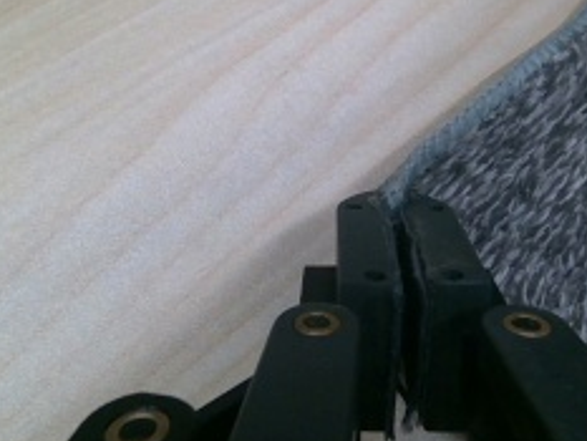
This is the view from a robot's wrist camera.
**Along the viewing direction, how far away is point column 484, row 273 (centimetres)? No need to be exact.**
roughly 7 centimetres

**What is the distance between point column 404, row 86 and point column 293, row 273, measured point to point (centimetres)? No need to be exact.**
roughly 5 centimetres

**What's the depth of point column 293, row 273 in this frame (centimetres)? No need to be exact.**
roughly 11 centimetres

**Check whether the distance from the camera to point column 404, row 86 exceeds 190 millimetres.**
no

